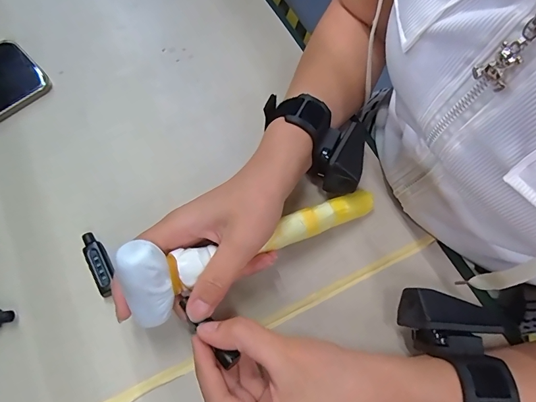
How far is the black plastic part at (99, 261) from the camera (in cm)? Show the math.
Edges: (85, 233), (111, 295)
Physical span ≈ 5.6 cm
Apparent span = sqrt((111 - 85)^2 + (295 - 233)^2) = 67 px
Focal length ≈ 370 px
Depth = focal length * physical span / apparent span = 370 * 5.6 / 67 = 30.9 cm
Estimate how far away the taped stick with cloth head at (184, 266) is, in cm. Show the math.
Edges: (131, 313), (364, 189)
Physical span ≈ 20.4 cm
Apparent span = sqrt((364 - 131)^2 + (313 - 189)^2) = 264 px
Depth = focal length * physical span / apparent span = 370 * 20.4 / 264 = 28.6 cm
